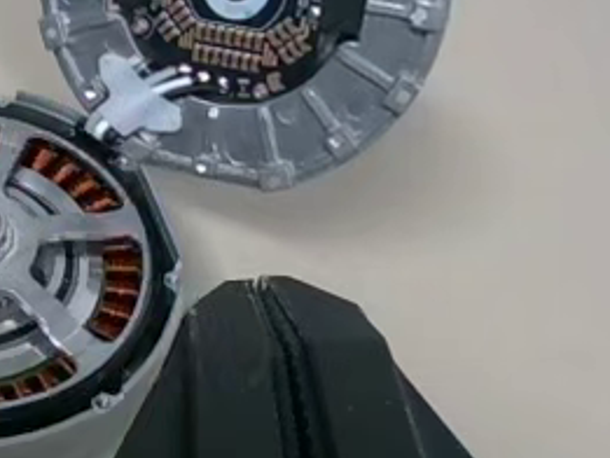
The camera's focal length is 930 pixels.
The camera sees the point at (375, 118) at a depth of 204 millimeters.
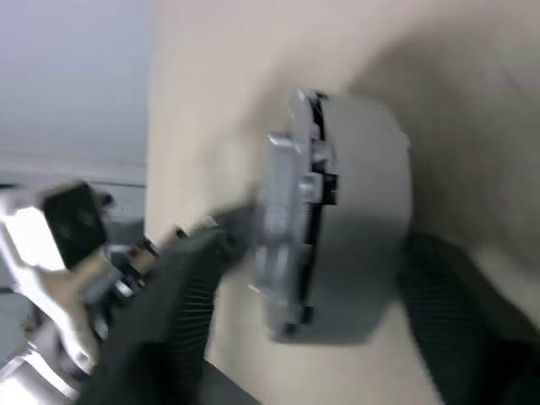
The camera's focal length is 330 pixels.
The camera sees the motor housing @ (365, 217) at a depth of 83 millimeters.
